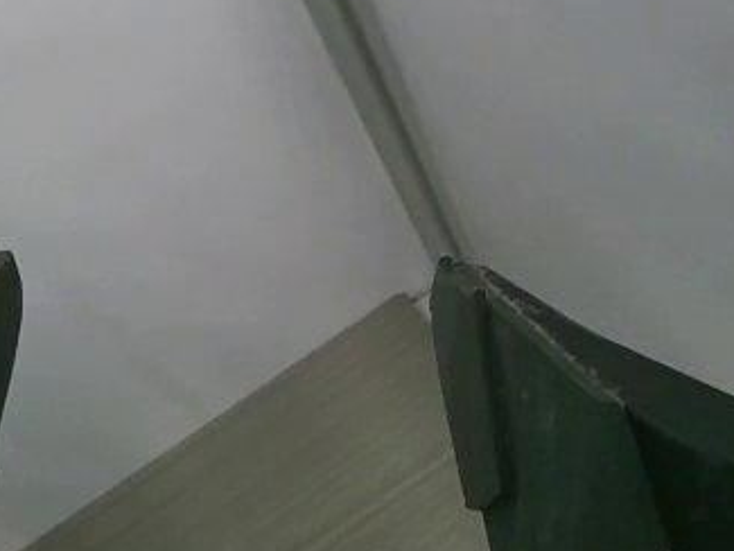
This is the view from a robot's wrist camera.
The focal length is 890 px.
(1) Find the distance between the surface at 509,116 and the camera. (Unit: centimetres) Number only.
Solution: 44.7
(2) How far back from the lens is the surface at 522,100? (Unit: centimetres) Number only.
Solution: 41.7
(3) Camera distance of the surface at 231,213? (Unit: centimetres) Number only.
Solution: 62.7
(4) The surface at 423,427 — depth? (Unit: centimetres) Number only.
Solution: 71.2
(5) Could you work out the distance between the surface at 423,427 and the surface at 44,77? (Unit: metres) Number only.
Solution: 0.395
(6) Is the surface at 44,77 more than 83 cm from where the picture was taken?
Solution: no
